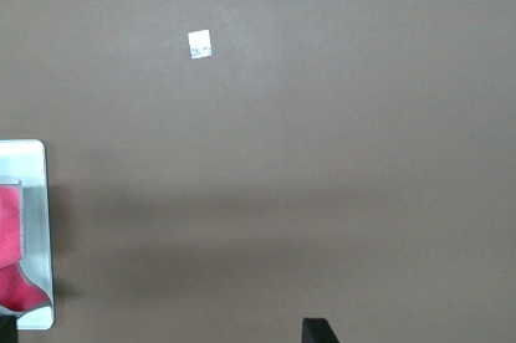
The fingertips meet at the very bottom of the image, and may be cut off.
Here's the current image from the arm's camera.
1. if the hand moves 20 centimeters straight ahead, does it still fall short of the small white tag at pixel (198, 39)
yep
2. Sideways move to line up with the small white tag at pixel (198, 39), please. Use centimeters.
1.6 centimeters right
